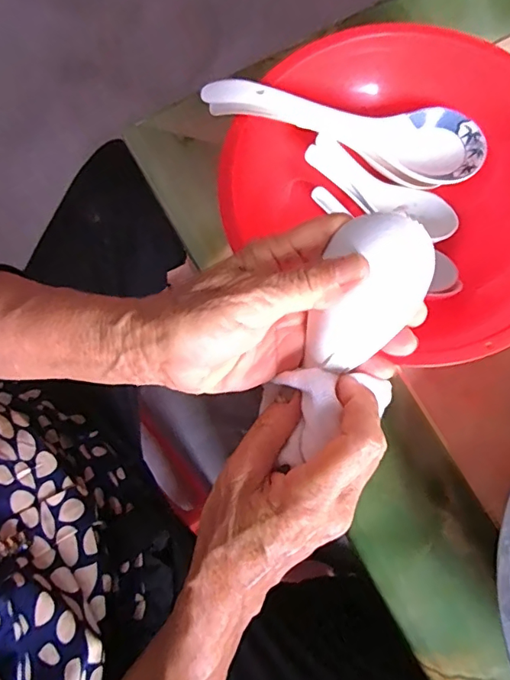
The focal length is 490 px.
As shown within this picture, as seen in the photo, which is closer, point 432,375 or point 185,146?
point 432,375

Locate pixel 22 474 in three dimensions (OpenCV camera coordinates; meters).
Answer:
(-0.146, 0.084, 0.312)

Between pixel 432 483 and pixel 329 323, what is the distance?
20.3 cm

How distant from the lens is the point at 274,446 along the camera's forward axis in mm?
250

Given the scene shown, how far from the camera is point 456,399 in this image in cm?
37.7

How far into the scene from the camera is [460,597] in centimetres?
35.1

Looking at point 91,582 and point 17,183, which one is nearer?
point 91,582

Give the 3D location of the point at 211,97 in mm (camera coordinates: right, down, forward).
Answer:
(-31, -170, 342)

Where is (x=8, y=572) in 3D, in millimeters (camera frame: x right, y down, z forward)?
(-128, 121, 258)

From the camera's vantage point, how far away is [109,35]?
4.119 feet

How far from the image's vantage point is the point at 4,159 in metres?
1.58

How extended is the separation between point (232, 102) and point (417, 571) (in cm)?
35.8

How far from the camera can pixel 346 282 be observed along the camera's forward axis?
0.703 feet

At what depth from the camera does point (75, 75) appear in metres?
1.39

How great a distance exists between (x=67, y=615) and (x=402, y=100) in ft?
1.40

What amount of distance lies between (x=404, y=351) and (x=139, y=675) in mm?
242

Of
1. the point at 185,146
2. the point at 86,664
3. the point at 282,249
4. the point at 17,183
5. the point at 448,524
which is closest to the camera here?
the point at 282,249

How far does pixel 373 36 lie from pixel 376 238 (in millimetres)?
226

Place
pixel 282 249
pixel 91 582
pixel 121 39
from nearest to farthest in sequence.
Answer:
pixel 282 249 → pixel 91 582 → pixel 121 39

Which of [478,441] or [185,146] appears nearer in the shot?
[478,441]

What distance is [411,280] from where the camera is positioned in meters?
0.23

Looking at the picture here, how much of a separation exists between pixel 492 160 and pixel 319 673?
1.442 feet

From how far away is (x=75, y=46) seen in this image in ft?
4.31
